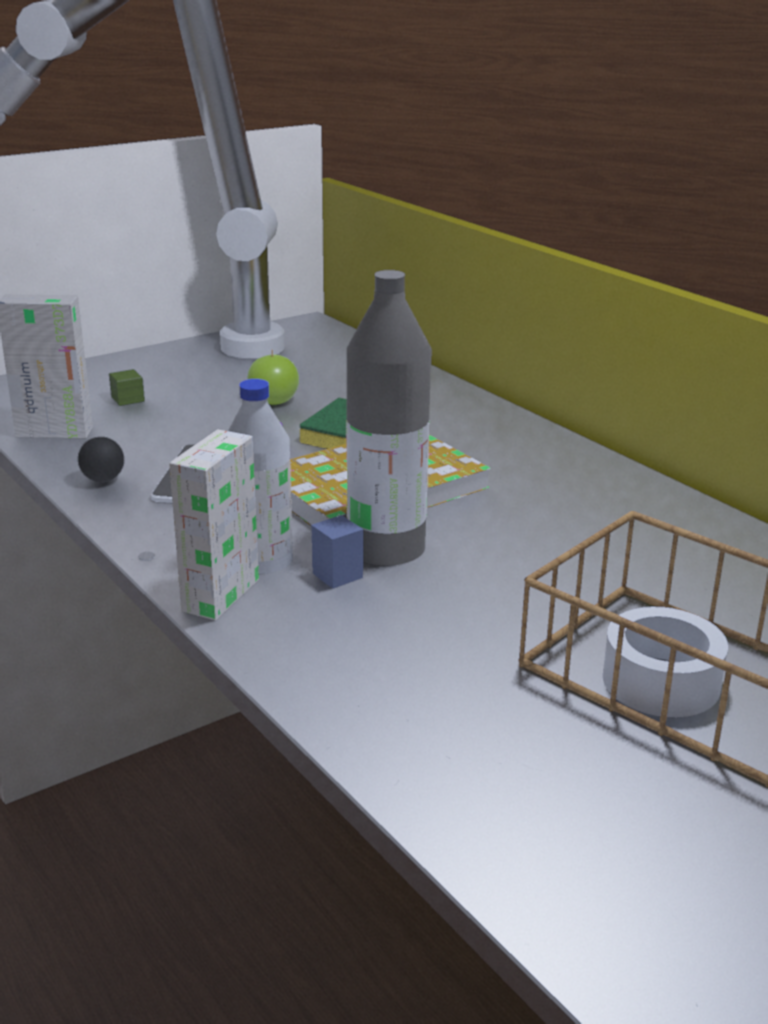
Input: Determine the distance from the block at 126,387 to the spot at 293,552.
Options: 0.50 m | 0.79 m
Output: 0.50 m
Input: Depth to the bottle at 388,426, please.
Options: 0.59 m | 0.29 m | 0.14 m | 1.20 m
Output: 1.20 m
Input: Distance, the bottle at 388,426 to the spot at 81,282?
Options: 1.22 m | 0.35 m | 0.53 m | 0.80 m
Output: 0.80 m
